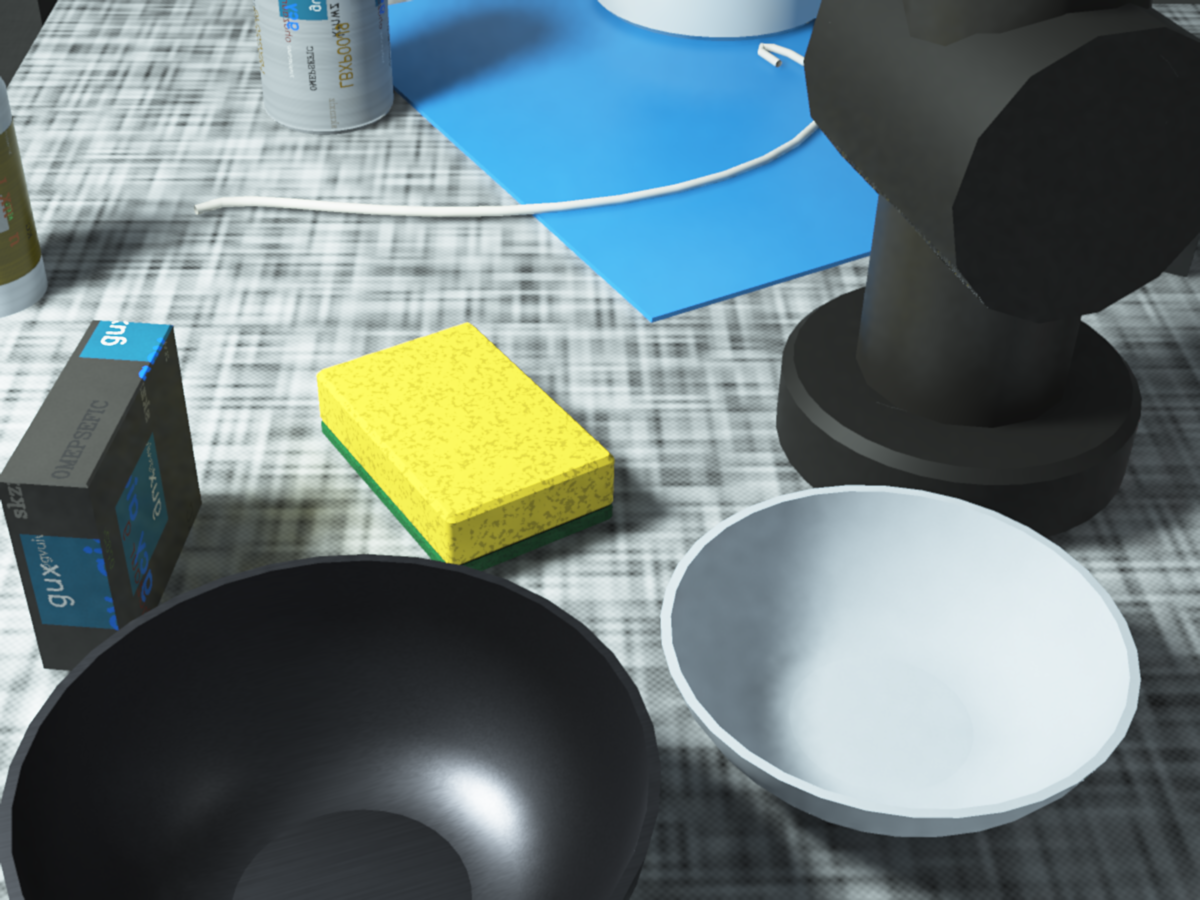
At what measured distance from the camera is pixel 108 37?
0.919 m

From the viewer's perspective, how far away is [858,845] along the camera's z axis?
478mm

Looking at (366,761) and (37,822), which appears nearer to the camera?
(37,822)

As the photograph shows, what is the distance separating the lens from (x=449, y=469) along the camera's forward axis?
568mm

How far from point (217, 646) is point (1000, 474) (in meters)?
0.268

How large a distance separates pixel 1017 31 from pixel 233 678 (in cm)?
30.2

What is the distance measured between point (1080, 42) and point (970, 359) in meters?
0.125

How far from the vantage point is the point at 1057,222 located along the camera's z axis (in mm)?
514

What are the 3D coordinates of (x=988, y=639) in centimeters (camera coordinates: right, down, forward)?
(12.5, 6.1, 53.0)

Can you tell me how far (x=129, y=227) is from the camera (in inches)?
29.61

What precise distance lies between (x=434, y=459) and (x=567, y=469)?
47 millimetres

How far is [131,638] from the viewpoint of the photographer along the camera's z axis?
1.503 feet

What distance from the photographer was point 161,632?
18.33 inches

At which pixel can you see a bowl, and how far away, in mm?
[898, 659], 534 mm

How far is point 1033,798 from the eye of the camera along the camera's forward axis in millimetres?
439

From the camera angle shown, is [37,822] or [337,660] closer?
[37,822]

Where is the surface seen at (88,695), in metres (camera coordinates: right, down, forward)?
(-0.139, 0.067, 0.448)

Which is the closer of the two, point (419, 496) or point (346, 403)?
point (419, 496)
